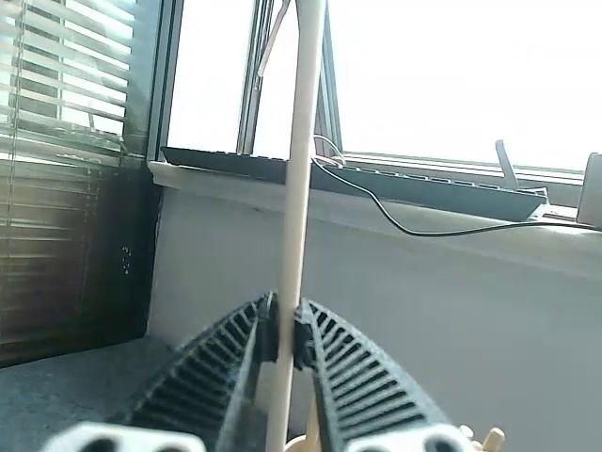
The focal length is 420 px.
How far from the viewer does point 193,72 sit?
0.656 metres

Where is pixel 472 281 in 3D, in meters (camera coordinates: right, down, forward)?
(0.138, 0.047, 0.366)

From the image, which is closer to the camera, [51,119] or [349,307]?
[349,307]

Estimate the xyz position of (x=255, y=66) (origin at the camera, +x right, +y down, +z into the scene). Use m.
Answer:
(-0.100, -0.279, 0.741)

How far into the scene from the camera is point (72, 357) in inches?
23.31

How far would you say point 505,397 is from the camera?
352mm

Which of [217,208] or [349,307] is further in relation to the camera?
[217,208]

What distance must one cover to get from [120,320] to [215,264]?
0.678 feet

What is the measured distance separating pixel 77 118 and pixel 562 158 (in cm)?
72.0

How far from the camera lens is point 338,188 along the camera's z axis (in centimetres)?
41.5

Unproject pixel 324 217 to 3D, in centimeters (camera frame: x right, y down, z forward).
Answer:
(1.2, -0.9, 44.6)

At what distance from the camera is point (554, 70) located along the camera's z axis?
0.642 m

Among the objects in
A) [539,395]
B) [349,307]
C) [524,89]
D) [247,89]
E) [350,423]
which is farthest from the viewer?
[247,89]

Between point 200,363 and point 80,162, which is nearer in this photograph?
point 200,363

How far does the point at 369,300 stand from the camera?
0.431m

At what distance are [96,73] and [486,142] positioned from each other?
62.0 cm

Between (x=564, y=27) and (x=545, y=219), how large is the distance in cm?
45.7

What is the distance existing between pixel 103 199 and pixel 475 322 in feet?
1.708

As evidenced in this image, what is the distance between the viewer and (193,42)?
646 mm

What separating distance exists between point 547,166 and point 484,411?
47.6cm

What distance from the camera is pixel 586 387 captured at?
315 millimetres

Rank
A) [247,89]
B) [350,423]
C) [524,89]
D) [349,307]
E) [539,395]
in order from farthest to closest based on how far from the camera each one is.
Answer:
1. [247,89]
2. [524,89]
3. [349,307]
4. [539,395]
5. [350,423]

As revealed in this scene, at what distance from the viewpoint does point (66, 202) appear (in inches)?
22.82
